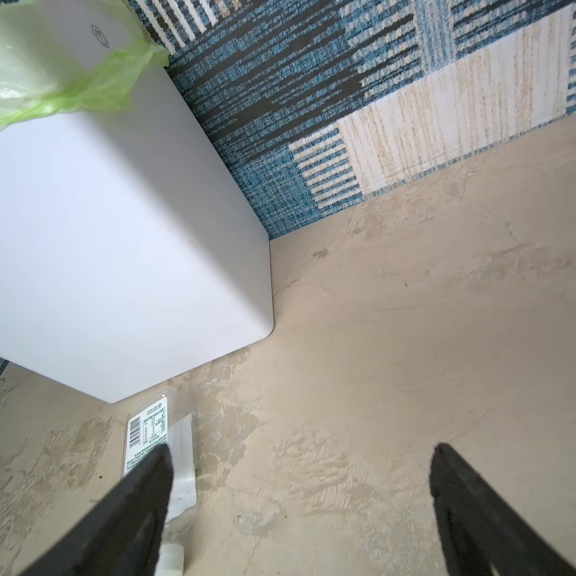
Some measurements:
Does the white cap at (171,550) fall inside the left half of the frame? yes
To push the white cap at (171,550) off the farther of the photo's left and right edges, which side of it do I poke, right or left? left
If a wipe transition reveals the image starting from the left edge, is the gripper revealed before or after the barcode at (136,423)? after
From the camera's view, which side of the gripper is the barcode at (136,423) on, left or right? left
